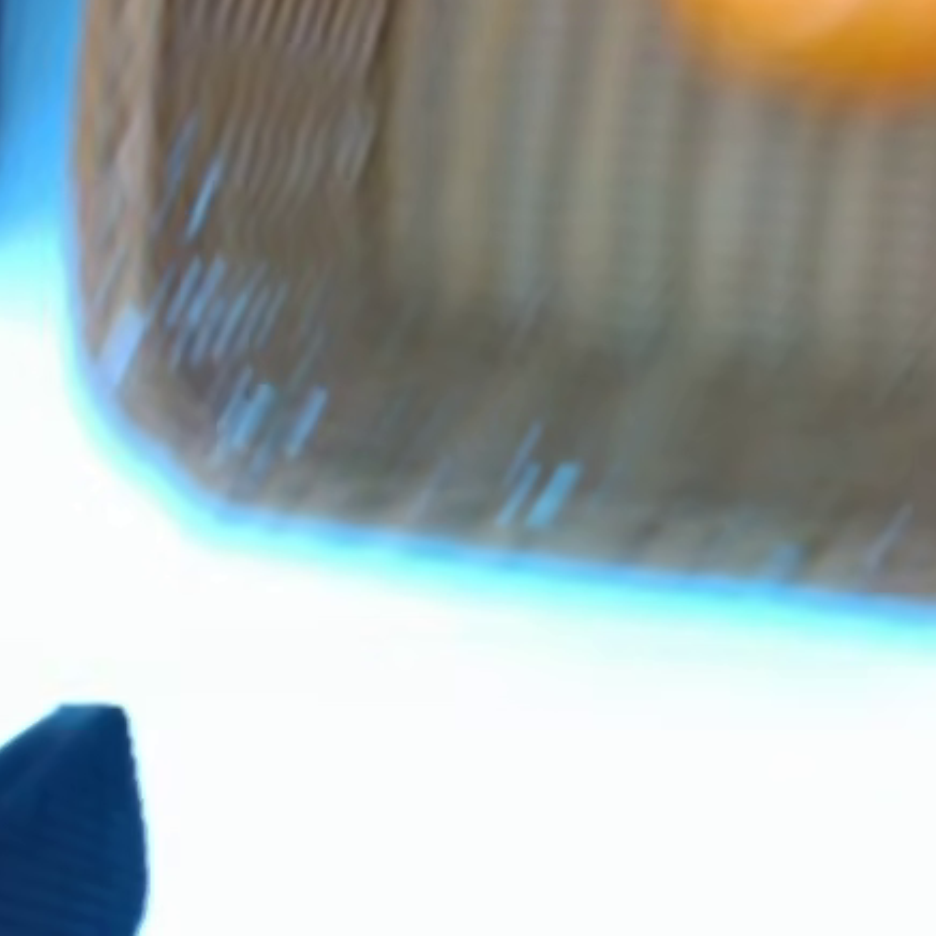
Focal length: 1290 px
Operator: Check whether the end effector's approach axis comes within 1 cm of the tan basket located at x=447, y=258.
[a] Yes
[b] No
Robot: b
